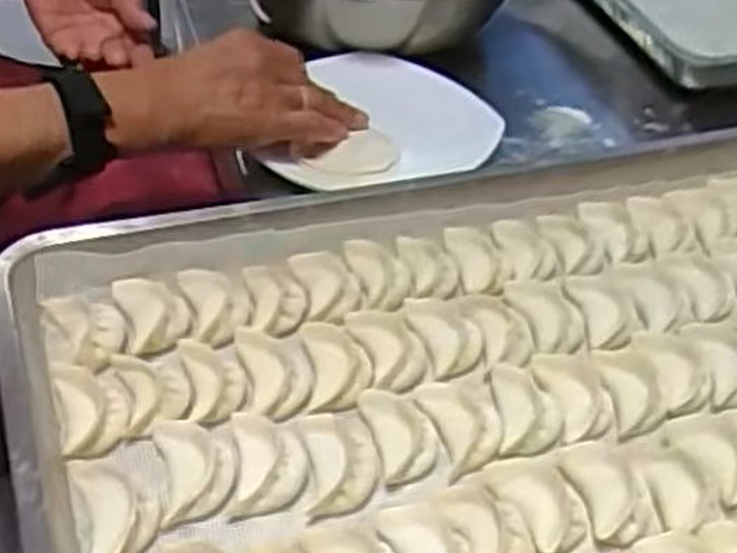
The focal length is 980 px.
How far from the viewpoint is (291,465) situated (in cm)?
47.4

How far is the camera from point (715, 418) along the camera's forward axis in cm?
51.1

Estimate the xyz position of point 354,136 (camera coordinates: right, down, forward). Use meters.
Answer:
(-0.010, -0.102, 0.717)

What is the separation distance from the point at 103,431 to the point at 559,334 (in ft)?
0.84

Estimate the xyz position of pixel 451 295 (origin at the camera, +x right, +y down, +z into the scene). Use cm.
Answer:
(5.0, 1.2, 59.7)

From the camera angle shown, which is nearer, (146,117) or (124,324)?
(124,324)

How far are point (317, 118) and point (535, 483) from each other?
297 millimetres

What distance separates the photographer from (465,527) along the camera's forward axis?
45.7 cm

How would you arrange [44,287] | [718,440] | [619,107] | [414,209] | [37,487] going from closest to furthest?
1. [37,487]
2. [718,440]
3. [44,287]
4. [414,209]
5. [619,107]

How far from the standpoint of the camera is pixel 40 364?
0.51 meters

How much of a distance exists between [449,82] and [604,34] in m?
0.24

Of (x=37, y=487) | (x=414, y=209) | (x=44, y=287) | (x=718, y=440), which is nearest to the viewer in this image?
(x=37, y=487)

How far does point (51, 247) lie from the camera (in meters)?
0.55

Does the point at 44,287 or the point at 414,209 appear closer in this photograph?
the point at 44,287

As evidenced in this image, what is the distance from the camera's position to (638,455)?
49.5 cm

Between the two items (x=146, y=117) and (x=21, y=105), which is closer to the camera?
(x=21, y=105)

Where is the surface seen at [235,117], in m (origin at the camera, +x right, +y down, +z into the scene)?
(-0.087, -0.104, 0.640)

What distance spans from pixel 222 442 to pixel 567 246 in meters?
0.26

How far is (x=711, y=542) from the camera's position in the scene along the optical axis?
0.45 meters

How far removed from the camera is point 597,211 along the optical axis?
655 millimetres

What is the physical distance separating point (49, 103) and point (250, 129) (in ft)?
0.42

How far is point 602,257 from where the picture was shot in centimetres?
61.8

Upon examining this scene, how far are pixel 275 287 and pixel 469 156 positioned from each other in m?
0.23
